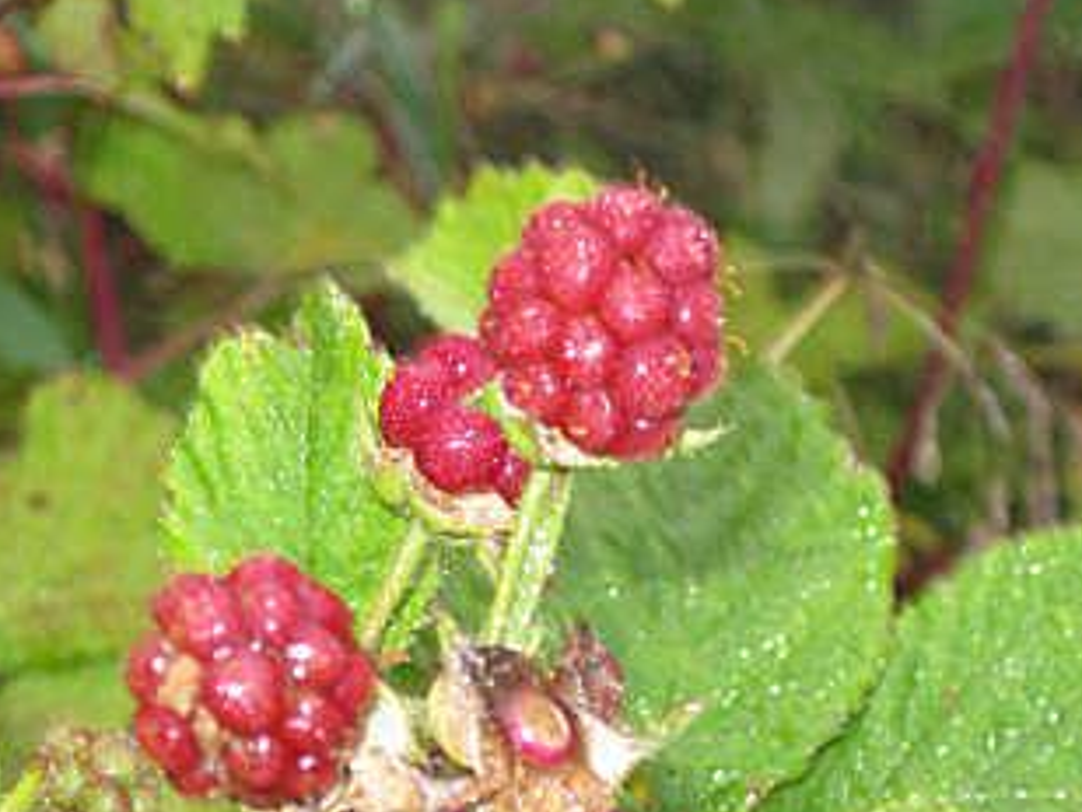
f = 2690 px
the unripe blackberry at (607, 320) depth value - 16cm
